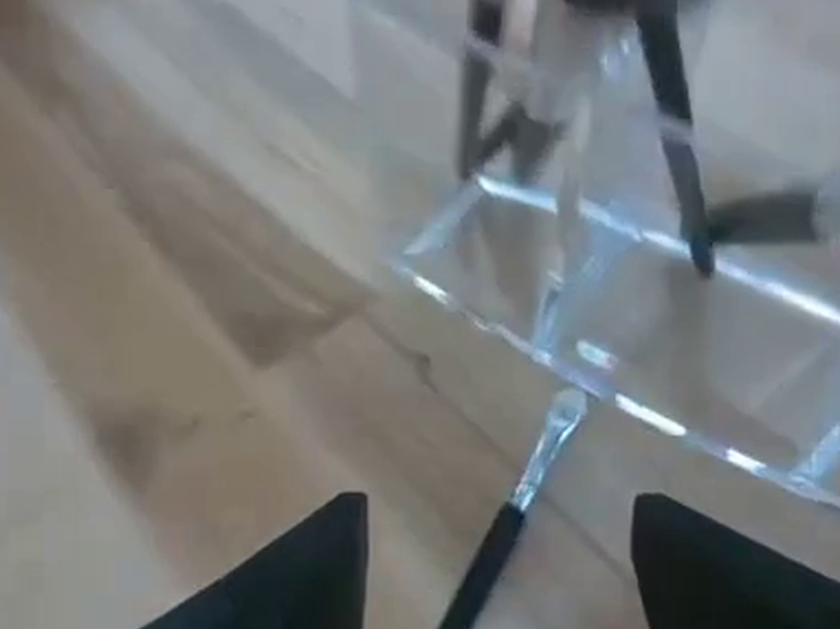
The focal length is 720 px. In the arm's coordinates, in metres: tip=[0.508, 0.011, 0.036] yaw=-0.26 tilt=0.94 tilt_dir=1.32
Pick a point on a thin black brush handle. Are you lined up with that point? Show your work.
Thin black brush handle: pixel (502, 537)
Going straight down, the gripper lands at: (486, 606)
Offset right in the image ≈ 0.004 m
Offset up in the image ≈ 0.016 m
Image right, in the arm's axes = (cos(yaw), sin(yaw)) = (cos(-0.26), sin(-0.26)) = (0.966, -0.257)
Image up, in the arm's axes = (-sin(yaw), cos(yaw)) = (0.257, 0.966)
Move = offset right × image right + offset up × image up = 0.004 × (0.966, -0.257) + 0.016 × (0.257, 0.966) = (0.008, 0.014) m
New position = tip + move = (0.508, 0.011) + (0.008, 0.014) = (0.516, 0.025) m
Distance to move = √(0.008² + 0.014²) = 0.016 m
Lined up (within 0.02 m)? 0.016 < 0.02, so yes
